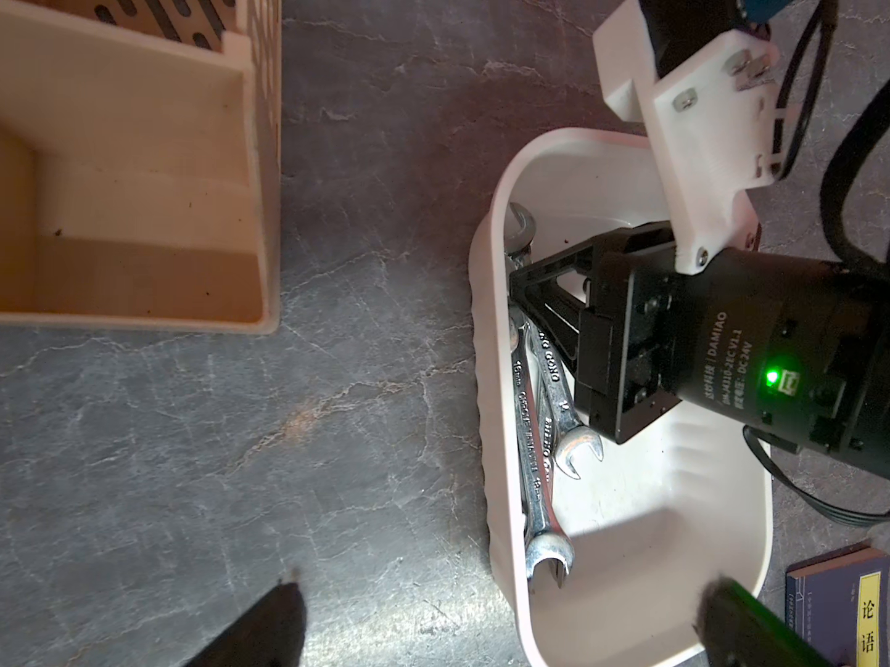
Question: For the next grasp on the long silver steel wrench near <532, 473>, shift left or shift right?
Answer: Right.

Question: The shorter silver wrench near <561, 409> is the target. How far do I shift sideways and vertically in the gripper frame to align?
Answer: Right by 35 mm, down by 47 mm.

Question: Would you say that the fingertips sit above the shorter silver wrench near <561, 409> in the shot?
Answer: No.

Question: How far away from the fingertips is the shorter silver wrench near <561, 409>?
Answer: 162 mm.

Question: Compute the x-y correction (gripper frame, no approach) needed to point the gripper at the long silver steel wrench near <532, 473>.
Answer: Right by 17 mm, down by 73 mm.

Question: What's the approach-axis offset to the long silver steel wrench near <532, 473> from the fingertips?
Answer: 127 mm.

